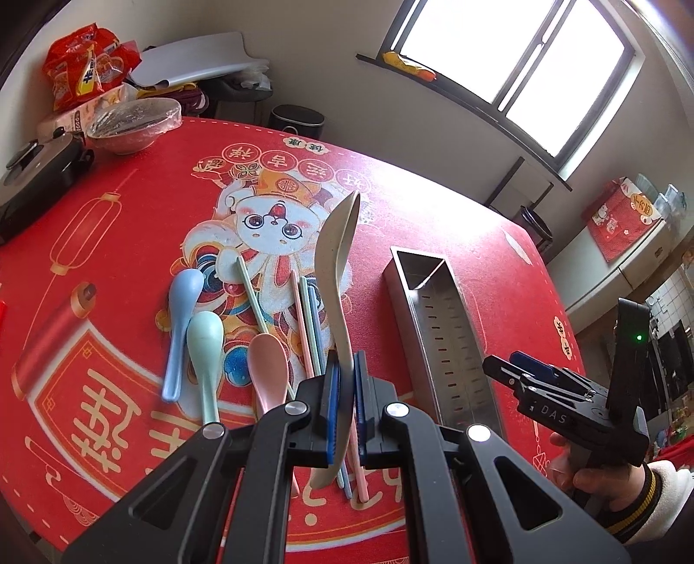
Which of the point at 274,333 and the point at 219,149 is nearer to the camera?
the point at 274,333

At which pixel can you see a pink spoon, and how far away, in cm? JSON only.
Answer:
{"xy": [270, 373], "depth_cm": 22.0}

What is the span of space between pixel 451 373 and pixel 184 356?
0.980 ft

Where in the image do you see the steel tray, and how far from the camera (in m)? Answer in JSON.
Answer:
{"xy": [443, 330], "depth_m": 0.337}

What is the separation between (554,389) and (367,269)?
0.266 metres

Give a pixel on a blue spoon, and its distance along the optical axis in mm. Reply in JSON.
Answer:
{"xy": [182, 321], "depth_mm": 217}

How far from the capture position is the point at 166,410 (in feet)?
0.580

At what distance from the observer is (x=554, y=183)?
1.225 meters

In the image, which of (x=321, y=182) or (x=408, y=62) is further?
(x=408, y=62)

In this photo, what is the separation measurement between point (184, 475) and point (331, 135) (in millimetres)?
1353

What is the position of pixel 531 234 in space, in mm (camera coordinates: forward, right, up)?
(1137, 978, 283)

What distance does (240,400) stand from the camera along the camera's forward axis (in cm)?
20.9

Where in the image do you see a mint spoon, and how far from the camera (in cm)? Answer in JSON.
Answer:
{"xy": [205, 356], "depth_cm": 20.4}

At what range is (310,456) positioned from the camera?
2.60 inches

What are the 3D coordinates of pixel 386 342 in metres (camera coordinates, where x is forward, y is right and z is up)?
(0.297, 0.047, -0.061)

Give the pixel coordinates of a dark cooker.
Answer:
[35, 182]

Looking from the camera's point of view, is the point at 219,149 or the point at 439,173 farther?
the point at 439,173

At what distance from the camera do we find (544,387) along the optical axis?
5.93 inches

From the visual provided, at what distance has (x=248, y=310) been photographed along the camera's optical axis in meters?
0.262

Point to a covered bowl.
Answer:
(132,119)

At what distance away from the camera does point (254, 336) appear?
0.817 ft

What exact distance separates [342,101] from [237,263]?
110.1cm

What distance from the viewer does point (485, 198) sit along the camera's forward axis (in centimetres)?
140.8
